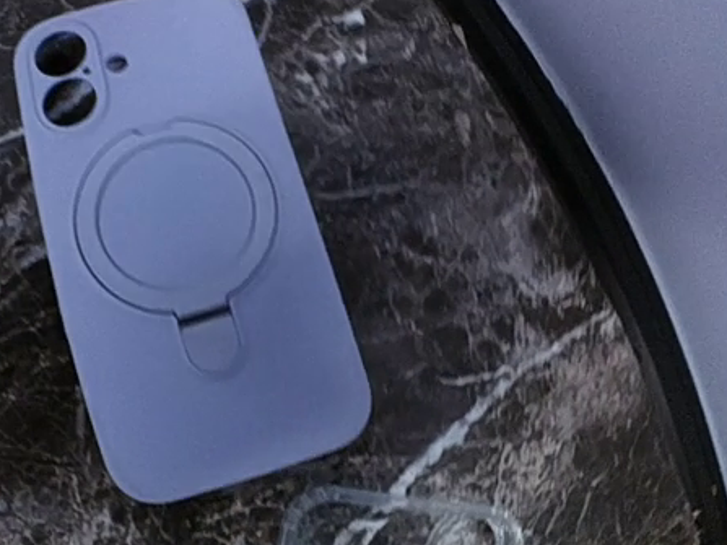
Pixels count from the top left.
Q: I'd like to know which is nearer the camera: the point at (x=452, y=261) or the point at (x=609, y=10).
A: point at (x=452, y=261)
Q: does the camera sit more than 30 cm from the point at (x=147, y=365)
A: no
Q: distance from camera to the point at (x=220, y=493) in centimeters?
A: 14.6
